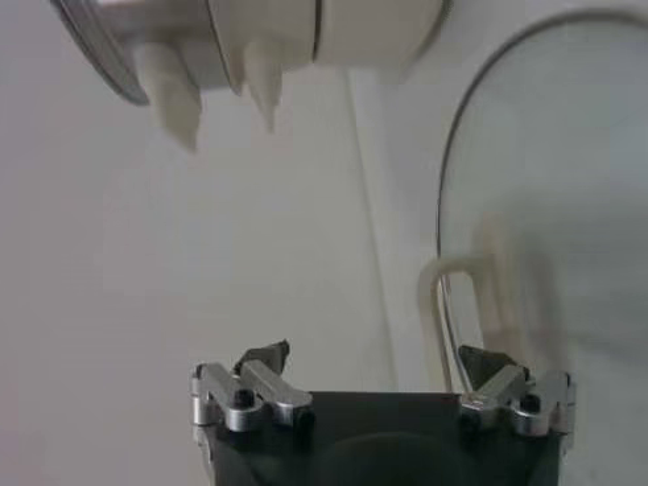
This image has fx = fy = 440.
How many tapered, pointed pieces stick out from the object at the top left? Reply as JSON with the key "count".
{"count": 2}
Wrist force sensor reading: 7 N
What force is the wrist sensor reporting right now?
The wrist force sensor is reporting 7 N.
What distance separates the cover at pixel column 620, row 238 from the spot at column 618, row 402?
0.079 m
How far does the spot at column 618, row 402 lie from the point of view of this shot?
0.190 m
Distance, the spot at column 225, row 328 to the spot at column 353, row 86?
0.368 m
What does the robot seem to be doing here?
Reaching for a lid's handle
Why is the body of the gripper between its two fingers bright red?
The body of the gripper between its fingers is black, not red.
